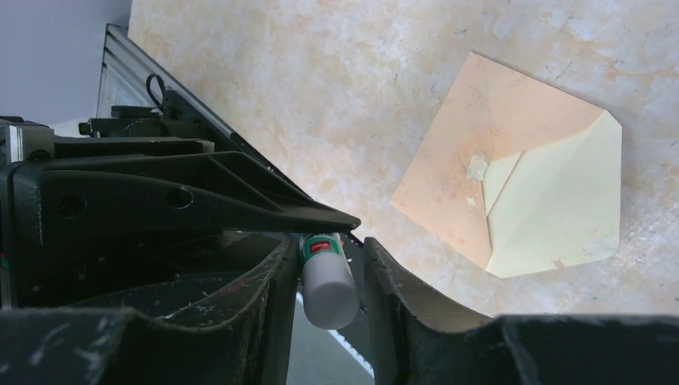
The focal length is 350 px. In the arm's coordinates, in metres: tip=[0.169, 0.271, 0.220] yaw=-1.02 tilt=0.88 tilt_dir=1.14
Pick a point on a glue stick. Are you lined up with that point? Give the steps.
Glue stick: pixel (328, 285)
Spot straight below the gripper: (330, 242)
Offset right in the picture ~ 0.018 m
Offset up in the picture ~ -0.004 m
Picture right, in the arm's axes = (cos(yaw), sin(yaw)) = (cos(-1.02), sin(-1.02)) = (0.523, -0.852)
Picture up, in the arm's axes = (-sin(yaw), cos(yaw)) = (0.852, 0.523)
Move = offset right * picture right + offset up * picture up = 0.018 * (0.523, -0.852) + (-0.004) * (0.852, 0.523) = (0.006, -0.017) m
Goal = tip + move = (0.169, 0.271) + (0.006, -0.017) = (0.175, 0.254) m
Distance to move = sqrt(0.006**2 + (-0.017)**2) = 0.018 m
Lined up (within 0.02 m)? 0.018 < 0.02, so yes
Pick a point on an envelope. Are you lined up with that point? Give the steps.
Envelope: pixel (508, 188)
Spot straight below the gripper: (330, 242)
Offset right in the picture ~ 0.042 m
Offset up in the picture ~ 0.002 m
Picture right, in the arm's axes = (cos(yaw), sin(yaw)) = (cos(-1.02), sin(-1.02)) = (0.523, -0.852)
Picture up, in the arm's axes = (-sin(yaw), cos(yaw)) = (0.852, 0.523)
Move = offset right * picture right + offset up * picture up = 0.042 * (0.523, -0.852) + 0.002 * (0.852, 0.523) = (0.024, -0.035) m
Goal = tip + move = (0.169, 0.271) + (0.024, -0.035) = (0.193, 0.236) m
Distance to move = sqrt(0.024**2 + (-0.035)**2) = 0.042 m
Lined up (within 0.02 m)? 0.042 >= 0.02, so no
